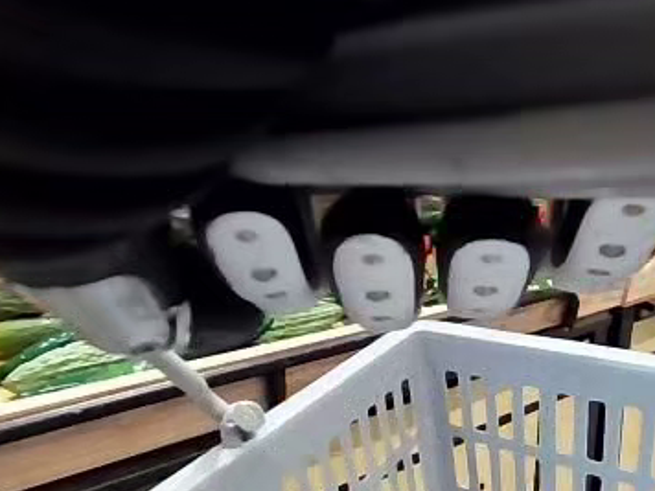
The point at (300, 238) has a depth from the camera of 84 millimeters.
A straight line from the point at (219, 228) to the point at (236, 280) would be 12 millimeters long.
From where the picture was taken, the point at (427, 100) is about 63 millimeters away.
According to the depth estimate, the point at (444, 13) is 58 millimeters from the camera.
